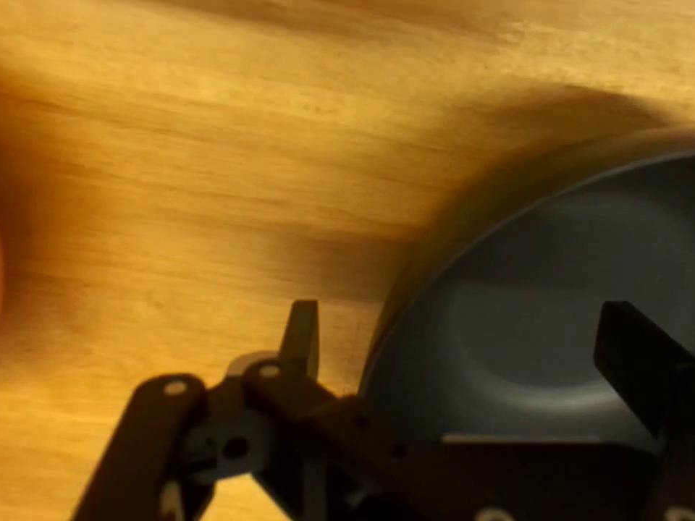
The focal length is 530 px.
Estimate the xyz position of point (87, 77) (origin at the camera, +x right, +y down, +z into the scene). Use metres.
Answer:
(-0.080, -0.057, 0.167)

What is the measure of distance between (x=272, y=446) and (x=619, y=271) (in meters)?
0.142

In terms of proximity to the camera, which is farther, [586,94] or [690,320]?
[690,320]

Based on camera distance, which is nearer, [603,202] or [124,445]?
[124,445]

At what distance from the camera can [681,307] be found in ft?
0.642

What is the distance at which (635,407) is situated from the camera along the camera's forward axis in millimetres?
137

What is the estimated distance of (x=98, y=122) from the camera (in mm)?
174

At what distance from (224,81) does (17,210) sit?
0.091 m

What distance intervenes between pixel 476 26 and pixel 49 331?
7.78 inches

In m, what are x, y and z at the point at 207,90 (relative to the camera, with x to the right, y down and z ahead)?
(-0.044, -0.053, 0.168)

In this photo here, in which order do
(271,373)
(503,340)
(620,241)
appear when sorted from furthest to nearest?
(503,340), (620,241), (271,373)

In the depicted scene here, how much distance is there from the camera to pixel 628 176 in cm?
16.7

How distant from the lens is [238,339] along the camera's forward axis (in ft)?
0.724

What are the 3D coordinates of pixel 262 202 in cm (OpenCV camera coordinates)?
(-3.0, -2.0, 18.8)

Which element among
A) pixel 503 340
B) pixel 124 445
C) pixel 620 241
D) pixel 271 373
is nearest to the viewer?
pixel 124 445

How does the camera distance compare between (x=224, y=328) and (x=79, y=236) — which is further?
(x=224, y=328)

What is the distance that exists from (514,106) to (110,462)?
14.8 centimetres

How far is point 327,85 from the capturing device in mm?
167

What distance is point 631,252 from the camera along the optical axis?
187 millimetres

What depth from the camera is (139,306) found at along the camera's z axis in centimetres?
21.2

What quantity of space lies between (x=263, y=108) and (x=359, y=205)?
46 mm

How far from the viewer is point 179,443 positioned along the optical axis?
0.316 feet

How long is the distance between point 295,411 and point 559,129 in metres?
0.129
